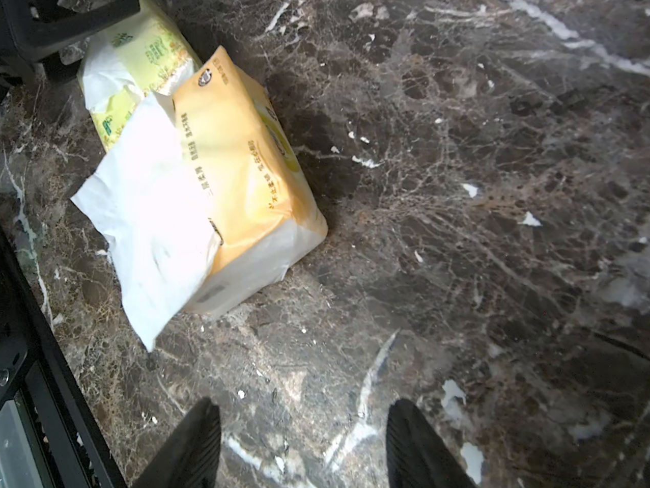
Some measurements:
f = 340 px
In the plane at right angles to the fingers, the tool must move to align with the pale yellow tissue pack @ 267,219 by 1.6 centimetres to the left and 1.4 centimetres up.
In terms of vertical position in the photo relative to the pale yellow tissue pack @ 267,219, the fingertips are further down.
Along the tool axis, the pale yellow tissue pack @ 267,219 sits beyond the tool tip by 8.1 centimetres.
